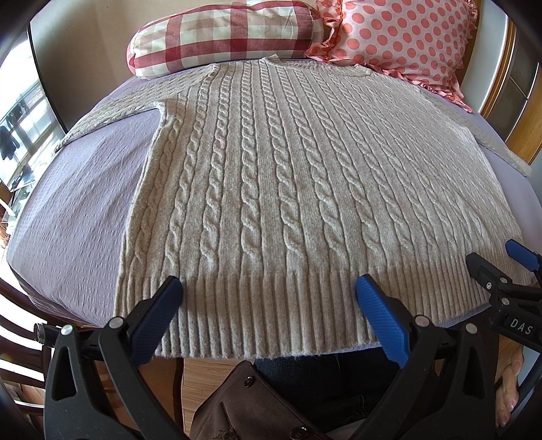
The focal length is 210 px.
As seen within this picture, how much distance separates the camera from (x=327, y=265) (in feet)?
0.400

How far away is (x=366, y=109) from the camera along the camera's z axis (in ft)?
0.730

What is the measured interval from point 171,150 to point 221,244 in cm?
11.3

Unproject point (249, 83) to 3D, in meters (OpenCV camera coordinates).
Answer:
(-0.031, -0.205, 0.256)

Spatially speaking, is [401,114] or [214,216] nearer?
[214,216]

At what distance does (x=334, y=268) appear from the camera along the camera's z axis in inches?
4.75

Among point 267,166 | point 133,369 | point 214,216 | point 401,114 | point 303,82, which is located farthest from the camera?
point 303,82

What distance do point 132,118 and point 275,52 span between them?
1.010 ft

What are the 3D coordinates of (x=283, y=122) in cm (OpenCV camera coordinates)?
(1.3, -10.3, 19.7)

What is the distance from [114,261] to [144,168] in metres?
0.086

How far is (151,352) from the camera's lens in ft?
0.216

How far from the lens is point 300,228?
0.441 feet

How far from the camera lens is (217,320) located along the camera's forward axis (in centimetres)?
10.6

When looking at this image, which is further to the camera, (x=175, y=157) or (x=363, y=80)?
(x=363, y=80)

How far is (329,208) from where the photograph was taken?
142 millimetres

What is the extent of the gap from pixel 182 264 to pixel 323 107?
0.733 ft

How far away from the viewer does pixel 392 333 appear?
0.066 m

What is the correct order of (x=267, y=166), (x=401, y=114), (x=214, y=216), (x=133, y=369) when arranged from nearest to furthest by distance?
(x=133, y=369)
(x=214, y=216)
(x=267, y=166)
(x=401, y=114)

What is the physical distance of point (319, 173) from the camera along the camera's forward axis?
0.159 m

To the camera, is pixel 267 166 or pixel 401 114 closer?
pixel 267 166

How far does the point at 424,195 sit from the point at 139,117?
0.360 m

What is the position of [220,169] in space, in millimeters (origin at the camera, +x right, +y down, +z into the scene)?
(-40, -42, 160)

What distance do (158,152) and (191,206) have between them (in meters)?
0.078
